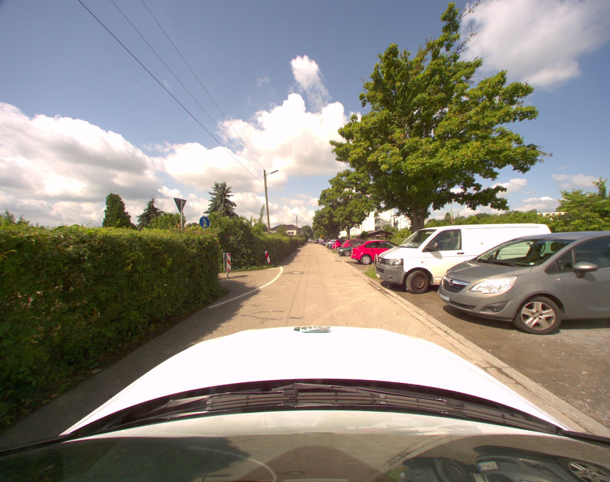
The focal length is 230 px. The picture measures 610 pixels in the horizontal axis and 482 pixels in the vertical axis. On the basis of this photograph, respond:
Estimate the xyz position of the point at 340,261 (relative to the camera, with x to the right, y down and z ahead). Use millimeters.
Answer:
(2272, 1549, 16695)

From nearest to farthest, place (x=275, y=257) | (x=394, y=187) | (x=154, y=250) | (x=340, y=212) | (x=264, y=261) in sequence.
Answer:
(x=154, y=250), (x=394, y=187), (x=264, y=261), (x=275, y=257), (x=340, y=212)

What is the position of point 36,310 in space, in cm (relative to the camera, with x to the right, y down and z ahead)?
(-264, 68, 221)

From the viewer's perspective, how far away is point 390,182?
8582mm

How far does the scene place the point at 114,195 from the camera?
4675 centimetres

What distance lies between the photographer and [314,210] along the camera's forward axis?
44402mm

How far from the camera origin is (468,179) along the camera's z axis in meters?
8.71

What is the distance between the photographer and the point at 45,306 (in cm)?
237

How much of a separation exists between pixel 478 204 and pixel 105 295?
39.7ft

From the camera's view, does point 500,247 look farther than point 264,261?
No

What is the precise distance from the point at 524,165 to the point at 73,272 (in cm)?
1193

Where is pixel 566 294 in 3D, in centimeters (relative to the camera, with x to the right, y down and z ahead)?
(403, 85, 358)

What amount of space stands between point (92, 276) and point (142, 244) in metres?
0.87

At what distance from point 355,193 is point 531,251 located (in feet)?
76.8

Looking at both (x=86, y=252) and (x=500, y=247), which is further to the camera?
(x=500, y=247)

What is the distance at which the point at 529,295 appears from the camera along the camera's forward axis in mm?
3631

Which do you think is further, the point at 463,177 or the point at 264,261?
the point at 264,261

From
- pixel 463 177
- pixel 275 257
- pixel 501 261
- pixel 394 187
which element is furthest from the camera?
pixel 275 257

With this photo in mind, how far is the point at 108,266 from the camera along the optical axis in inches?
120

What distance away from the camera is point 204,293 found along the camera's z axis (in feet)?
18.1

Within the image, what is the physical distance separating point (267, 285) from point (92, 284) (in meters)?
5.12

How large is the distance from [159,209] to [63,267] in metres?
44.7

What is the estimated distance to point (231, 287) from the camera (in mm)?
7615
